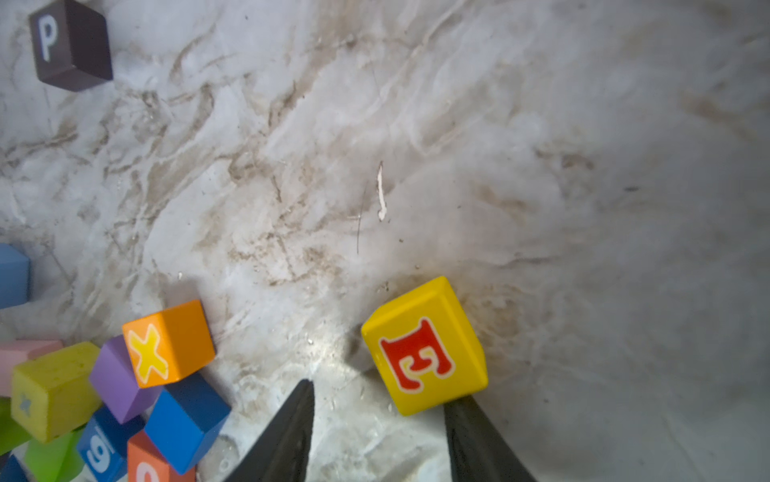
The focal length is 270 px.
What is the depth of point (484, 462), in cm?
6.2
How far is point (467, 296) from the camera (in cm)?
9.2
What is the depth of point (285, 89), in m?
0.11
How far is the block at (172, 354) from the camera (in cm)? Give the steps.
Physical size ≈ 2.8 cm
Edges: (159, 312), (180, 379)
Size in the image = sqrt((180 - 159)^2 + (379 - 312)^2) = 70 px
Distance from the camera = focal length * physical size / size in the image = 270 * 2.8 / 70 = 10.8 cm
